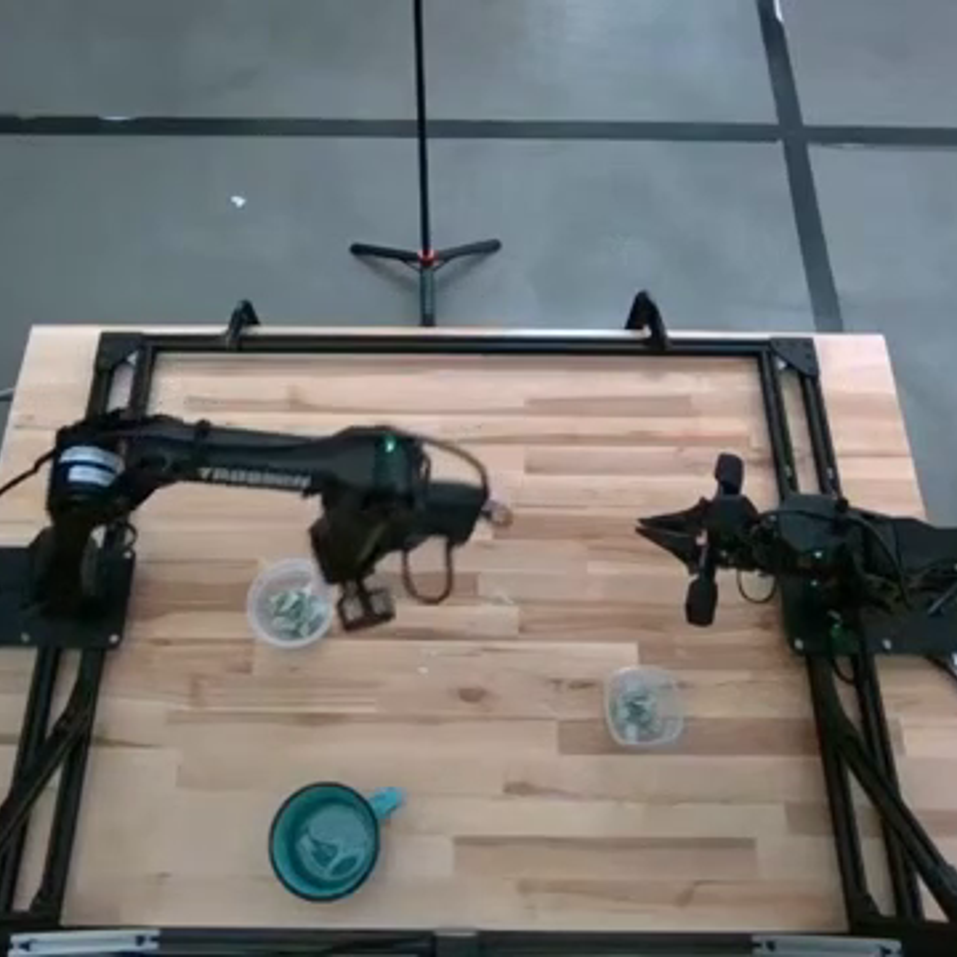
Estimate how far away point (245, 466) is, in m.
0.69
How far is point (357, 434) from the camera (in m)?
0.72
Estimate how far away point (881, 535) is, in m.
0.85
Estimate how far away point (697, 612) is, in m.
0.89
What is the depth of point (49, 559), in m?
0.86
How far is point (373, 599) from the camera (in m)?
0.85
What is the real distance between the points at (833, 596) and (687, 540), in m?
0.17
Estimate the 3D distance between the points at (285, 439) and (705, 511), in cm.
48.1
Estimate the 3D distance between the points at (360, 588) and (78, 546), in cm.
27.8
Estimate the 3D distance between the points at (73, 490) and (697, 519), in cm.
63.2
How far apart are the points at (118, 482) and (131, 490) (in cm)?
1.6
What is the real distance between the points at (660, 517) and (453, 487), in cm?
29.0
